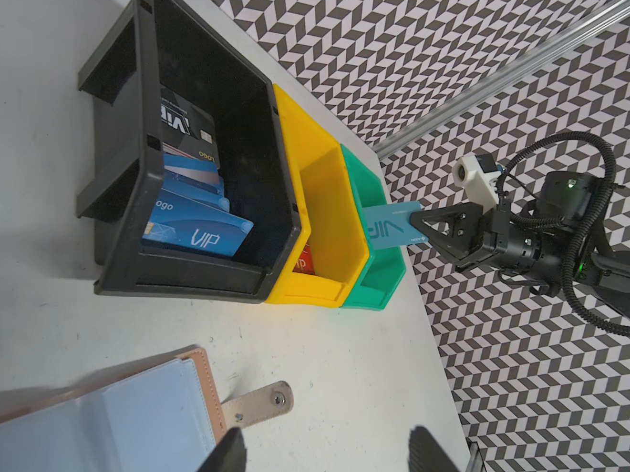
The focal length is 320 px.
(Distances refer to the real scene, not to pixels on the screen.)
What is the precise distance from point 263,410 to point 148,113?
195 millimetres

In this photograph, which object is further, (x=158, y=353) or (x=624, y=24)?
(x=624, y=24)

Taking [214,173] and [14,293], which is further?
[214,173]

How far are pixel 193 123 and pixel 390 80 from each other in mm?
546

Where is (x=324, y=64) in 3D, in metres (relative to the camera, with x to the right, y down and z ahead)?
(0.018, -0.296, 0.607)

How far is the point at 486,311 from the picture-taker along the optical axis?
2.505ft

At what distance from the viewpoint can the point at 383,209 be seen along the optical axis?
42.2 centimetres

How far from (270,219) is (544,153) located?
745 millimetres

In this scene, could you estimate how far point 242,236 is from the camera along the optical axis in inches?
9.93

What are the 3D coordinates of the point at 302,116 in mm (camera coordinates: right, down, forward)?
(-12, -116, 342)

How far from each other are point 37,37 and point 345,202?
28.2 centimetres

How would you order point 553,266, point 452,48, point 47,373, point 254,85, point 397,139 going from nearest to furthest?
point 47,373 < point 254,85 < point 553,266 < point 452,48 < point 397,139

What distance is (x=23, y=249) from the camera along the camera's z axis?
0.537ft

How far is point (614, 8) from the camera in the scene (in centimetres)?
68.8

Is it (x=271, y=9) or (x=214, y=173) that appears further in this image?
(x=271, y=9)

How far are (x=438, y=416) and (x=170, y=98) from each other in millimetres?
641

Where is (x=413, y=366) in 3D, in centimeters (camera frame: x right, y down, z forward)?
(17.7, 22.1, 56.8)

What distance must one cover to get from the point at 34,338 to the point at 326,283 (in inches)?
9.02

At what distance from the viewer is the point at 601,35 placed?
27.93 inches

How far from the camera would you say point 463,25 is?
0.635m

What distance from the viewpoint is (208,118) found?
299 mm

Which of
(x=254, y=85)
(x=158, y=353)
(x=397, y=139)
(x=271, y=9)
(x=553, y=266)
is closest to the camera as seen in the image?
(x=158, y=353)

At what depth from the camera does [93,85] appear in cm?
22.2
